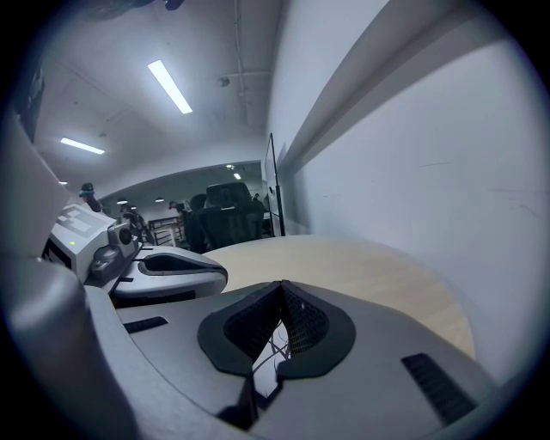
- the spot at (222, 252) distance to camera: 706 mm
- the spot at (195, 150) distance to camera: 2650 mm
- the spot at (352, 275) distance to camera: 334 mm
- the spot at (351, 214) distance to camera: 669 mm
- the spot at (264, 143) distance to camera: 2825 mm
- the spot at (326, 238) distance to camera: 711 mm
